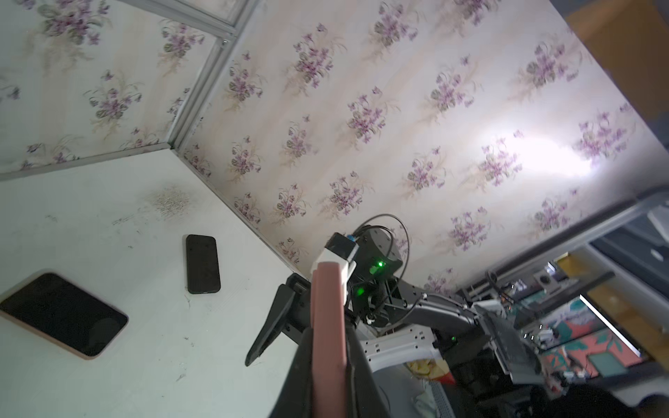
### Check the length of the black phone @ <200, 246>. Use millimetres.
about 148 millimeters

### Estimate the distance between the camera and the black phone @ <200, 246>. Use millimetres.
about 621 millimeters

